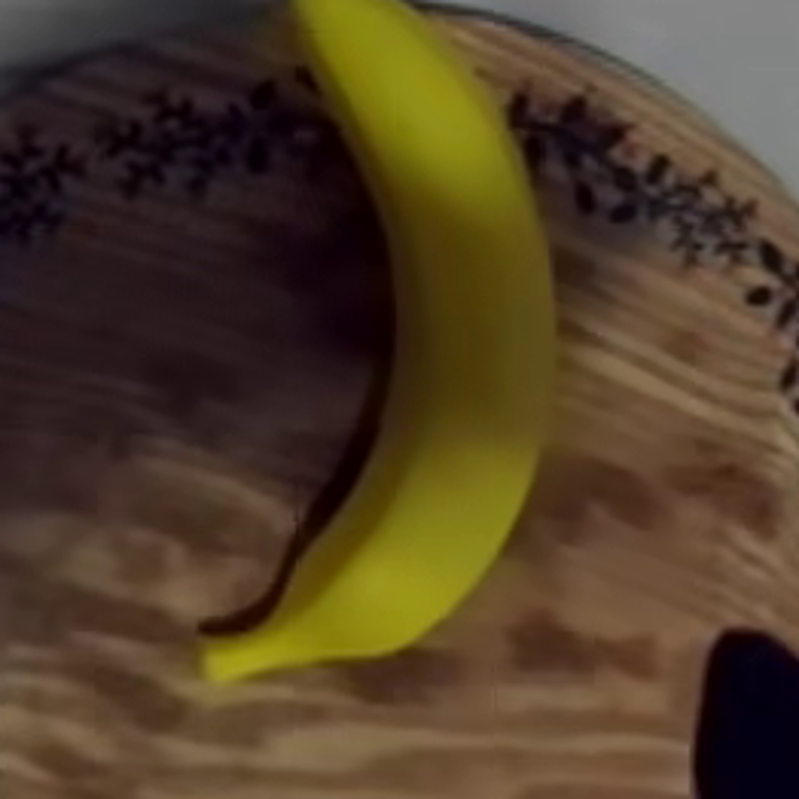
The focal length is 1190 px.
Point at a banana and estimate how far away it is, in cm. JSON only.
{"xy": [394, 565], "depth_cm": 23.7}
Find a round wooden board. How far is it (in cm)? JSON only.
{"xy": [44, 416], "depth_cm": 23.6}
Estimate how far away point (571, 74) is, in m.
0.24
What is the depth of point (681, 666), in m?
0.29
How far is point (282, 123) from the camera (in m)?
0.23
